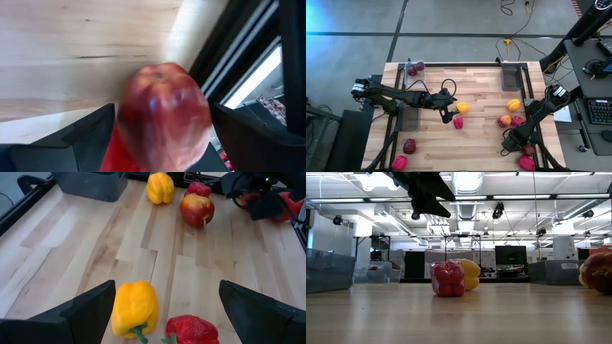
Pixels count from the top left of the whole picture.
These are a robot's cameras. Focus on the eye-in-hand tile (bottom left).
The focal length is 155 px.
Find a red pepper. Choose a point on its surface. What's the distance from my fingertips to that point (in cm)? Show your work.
Where the fingertips would meet: at (168, 286), depth ≈ 11.0 cm
Red pepper: at (192, 329), depth ≈ 21.2 cm
Ahead = object depth − fingertip depth = 21.2 − 11.0 = 10.2 cm
Right of the fingertips ≈ 4.2 cm
Down from the fingertips ≈ 7.8 cm
Straight-line distance = √(ahead² + right² + down²) = √(10.2² + 4.2² + 7.8²) = 13.5 cm
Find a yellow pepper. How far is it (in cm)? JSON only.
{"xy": [135, 308], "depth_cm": 21.3}
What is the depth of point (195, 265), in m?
0.34
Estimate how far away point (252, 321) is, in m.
0.08
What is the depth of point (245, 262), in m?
0.36
